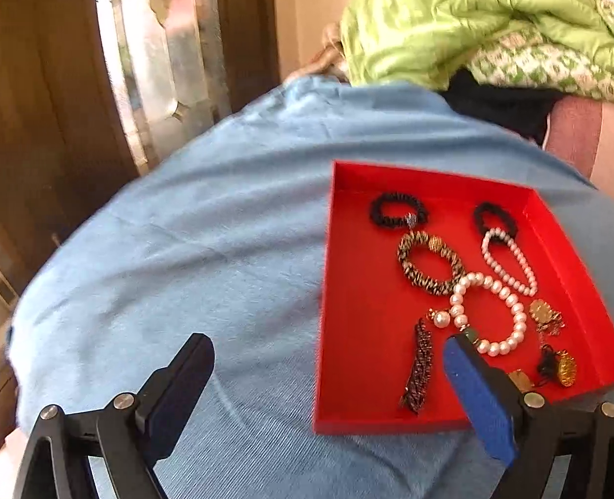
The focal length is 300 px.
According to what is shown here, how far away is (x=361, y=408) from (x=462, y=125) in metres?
0.438

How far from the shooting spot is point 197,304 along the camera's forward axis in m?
0.216

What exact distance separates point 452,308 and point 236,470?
0.577ft

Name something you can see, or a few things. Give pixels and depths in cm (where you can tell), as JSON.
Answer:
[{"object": "large pearl bracelet", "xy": [490, 313]}, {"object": "red tray", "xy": [362, 278], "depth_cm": 22.4}, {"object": "patterned bangle", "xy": [428, 264]}]

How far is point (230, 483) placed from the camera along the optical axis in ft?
0.419

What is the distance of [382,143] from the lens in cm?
37.5

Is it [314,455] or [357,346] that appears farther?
[357,346]

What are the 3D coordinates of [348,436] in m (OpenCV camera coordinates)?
(0.021, 0.105, 0.146)

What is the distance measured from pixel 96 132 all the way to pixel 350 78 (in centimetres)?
60.5

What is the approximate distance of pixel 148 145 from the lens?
0.703 m

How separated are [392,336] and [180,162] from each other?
37.4 cm

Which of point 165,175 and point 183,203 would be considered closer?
point 183,203

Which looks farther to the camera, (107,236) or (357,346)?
(107,236)

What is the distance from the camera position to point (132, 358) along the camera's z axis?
182 millimetres

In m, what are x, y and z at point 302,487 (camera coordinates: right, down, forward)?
(-0.005, 0.128, 0.125)

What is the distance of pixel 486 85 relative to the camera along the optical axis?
460mm

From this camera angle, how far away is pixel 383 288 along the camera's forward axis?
0.711 ft

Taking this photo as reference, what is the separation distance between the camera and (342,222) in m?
0.269
